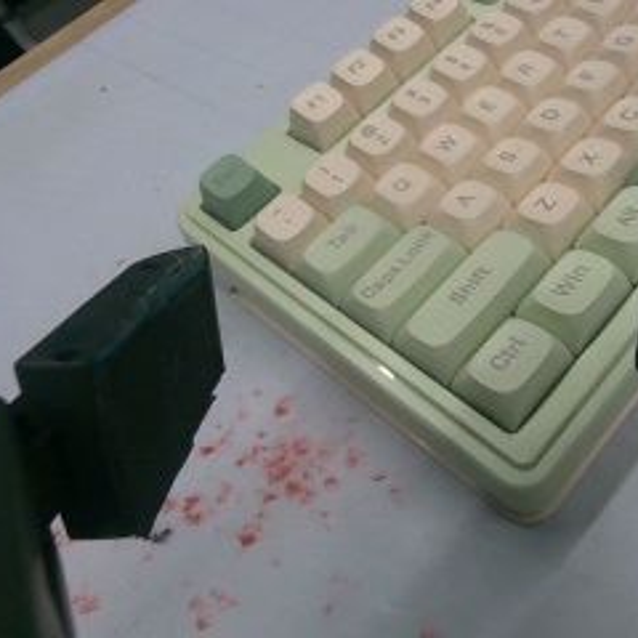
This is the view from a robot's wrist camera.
1. For a 0.04 m opening, is the Ctrl key at (517, 365) narrow enough? Write 1 for yes and 0 for no.
1
2. how far away is the keyboard from the camera in this shot
Answer in meters.
From the lens, the keyboard is about 0.162 m away.
3. Tell me how far into the scene the Ctrl key at (517, 365) sits, measured from the camera. Answer in meters.
Along the camera's viewing axis, the Ctrl key at (517, 365) is 0.123 m out.
